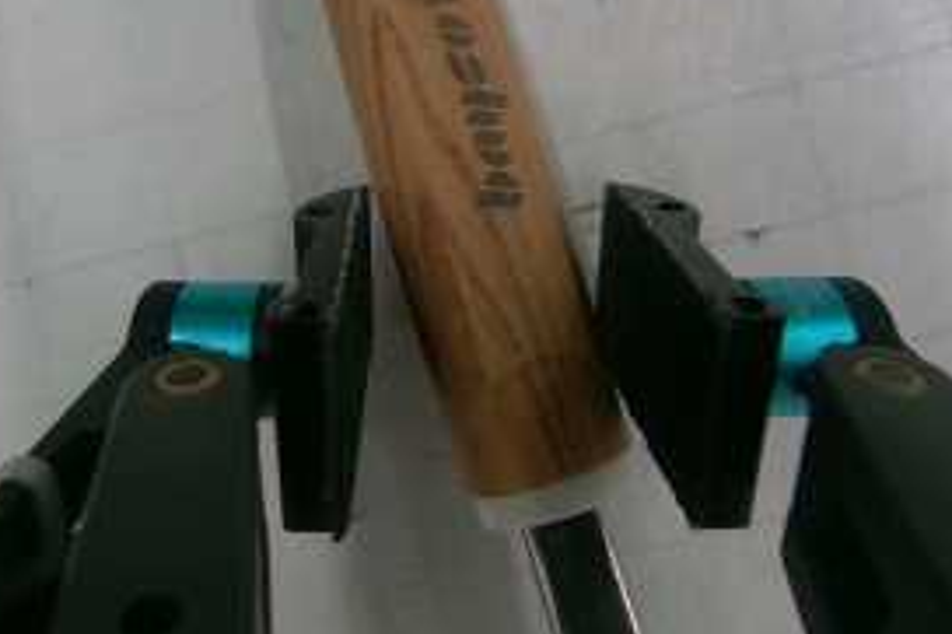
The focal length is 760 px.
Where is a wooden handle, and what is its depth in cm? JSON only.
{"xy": [474, 215], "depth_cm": 9.0}
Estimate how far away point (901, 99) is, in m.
0.106
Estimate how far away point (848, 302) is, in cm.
6.9
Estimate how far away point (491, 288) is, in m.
0.089
